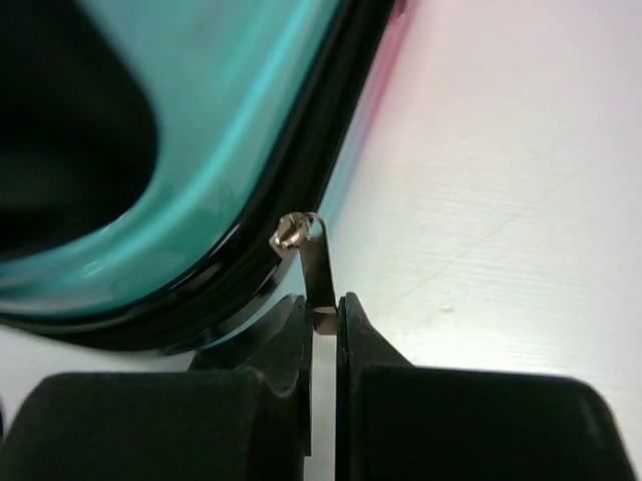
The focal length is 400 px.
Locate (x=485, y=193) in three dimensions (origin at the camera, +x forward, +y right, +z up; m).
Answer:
(0.256, 0.103, 0.033)

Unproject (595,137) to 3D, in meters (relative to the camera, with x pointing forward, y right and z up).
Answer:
(0.264, 0.182, 0.073)

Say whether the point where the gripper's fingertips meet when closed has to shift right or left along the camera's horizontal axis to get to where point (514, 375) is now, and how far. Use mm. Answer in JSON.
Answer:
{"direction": "right", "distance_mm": 19}

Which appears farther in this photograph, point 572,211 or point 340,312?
point 572,211

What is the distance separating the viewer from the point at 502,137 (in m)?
0.270

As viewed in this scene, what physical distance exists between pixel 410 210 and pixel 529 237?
73 millimetres

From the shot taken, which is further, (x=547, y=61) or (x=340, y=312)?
(x=547, y=61)

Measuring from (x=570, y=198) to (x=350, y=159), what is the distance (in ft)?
0.469

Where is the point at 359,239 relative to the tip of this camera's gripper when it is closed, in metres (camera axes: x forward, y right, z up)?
(0.103, 0.024, 0.027)

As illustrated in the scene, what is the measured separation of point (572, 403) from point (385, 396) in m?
0.016

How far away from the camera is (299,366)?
0.276ft

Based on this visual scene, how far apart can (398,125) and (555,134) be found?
0.106m

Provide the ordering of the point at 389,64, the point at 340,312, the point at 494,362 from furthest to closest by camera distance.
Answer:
1. the point at 389,64
2. the point at 494,362
3. the point at 340,312

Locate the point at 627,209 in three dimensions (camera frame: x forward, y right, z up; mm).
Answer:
(243, 187, 22)

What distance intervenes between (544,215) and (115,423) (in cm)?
26.6

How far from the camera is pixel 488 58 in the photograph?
29.6 centimetres

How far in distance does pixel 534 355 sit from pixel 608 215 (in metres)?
0.103

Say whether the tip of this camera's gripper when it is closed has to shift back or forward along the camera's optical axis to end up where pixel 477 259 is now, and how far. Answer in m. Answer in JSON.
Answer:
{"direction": "forward", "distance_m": 0.091}

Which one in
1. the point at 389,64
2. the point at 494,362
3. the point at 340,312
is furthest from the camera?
the point at 389,64

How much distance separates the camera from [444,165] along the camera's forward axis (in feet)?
0.872

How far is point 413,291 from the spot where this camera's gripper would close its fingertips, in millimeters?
103

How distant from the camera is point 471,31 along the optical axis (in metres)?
0.307

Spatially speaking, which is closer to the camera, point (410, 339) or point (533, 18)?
point (410, 339)

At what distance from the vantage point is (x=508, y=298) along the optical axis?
23.0 cm

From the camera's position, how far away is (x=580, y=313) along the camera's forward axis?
22.3 centimetres

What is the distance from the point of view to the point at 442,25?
0.312 metres

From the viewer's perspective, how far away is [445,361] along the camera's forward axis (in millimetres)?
220
